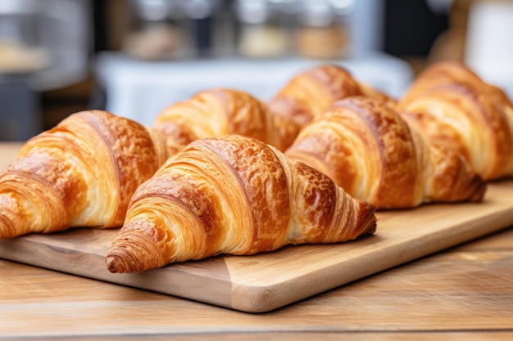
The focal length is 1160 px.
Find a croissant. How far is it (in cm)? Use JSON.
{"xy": [231, 206], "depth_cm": 63.5}
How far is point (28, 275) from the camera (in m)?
0.638
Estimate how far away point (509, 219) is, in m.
0.719
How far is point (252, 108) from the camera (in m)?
0.743
